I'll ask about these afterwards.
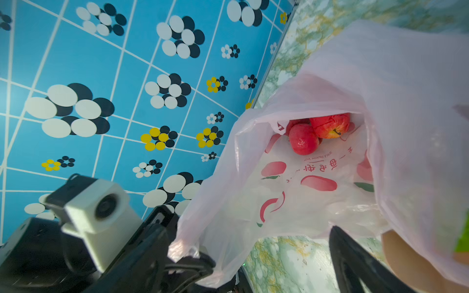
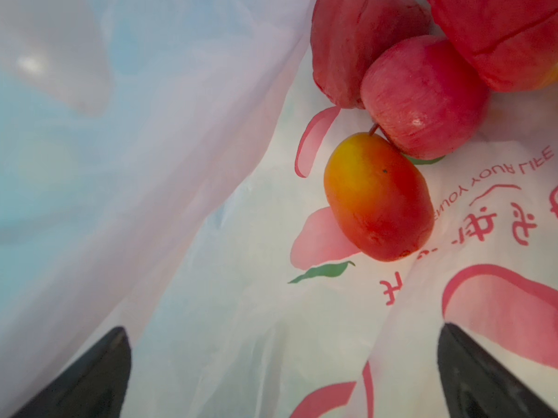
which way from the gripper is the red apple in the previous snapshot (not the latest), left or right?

right

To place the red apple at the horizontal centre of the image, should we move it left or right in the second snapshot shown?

left

